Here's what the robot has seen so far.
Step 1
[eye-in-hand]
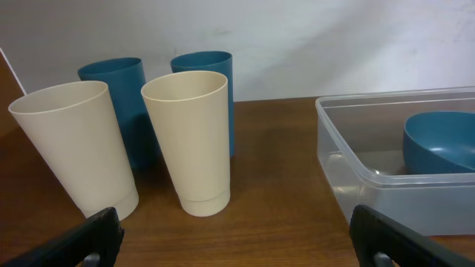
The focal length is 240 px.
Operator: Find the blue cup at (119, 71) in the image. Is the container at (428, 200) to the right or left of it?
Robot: right
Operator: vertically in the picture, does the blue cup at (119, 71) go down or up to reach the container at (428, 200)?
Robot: down
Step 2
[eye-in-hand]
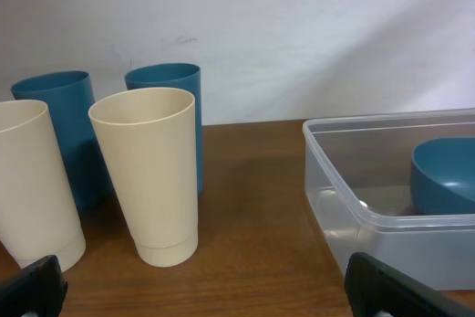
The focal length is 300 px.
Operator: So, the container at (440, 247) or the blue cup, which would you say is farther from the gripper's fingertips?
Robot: blue cup
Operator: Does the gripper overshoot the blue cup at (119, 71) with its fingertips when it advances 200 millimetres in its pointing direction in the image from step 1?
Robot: no
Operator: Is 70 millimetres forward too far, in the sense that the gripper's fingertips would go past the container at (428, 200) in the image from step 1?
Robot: no
